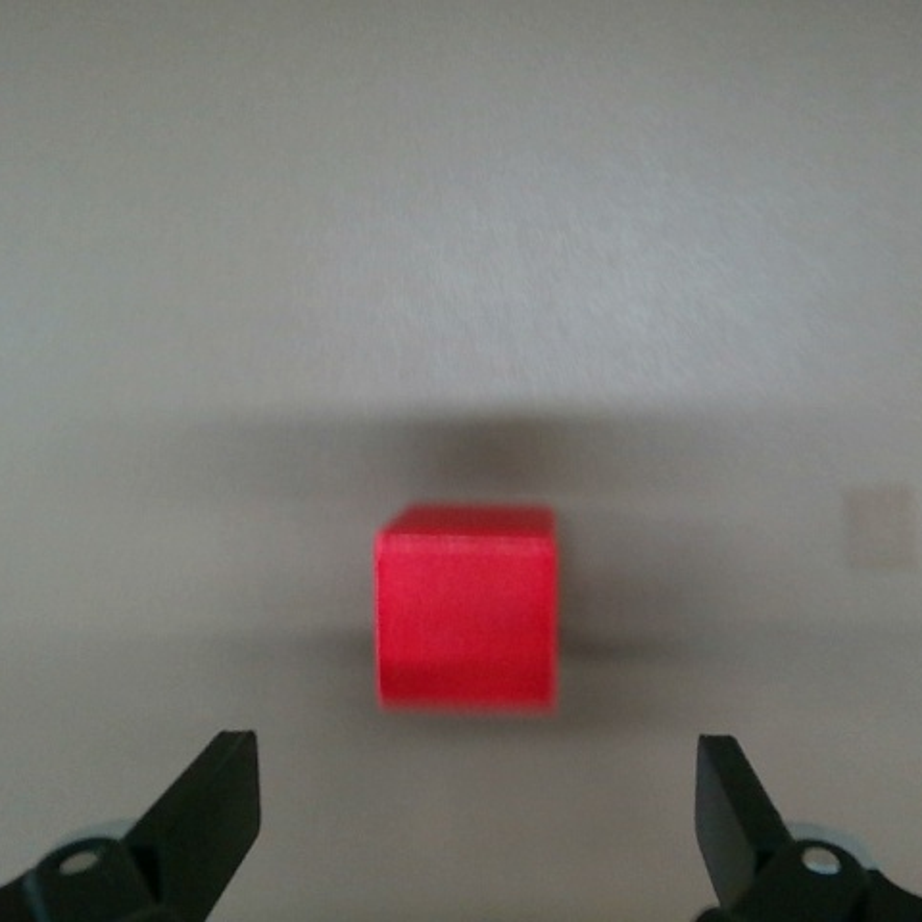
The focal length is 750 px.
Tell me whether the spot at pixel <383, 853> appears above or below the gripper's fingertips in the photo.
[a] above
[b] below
b
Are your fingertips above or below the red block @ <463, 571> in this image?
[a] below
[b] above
a
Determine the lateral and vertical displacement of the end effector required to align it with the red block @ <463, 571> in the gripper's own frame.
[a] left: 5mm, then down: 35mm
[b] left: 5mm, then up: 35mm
b
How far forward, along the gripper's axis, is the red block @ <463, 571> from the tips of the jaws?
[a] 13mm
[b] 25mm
b
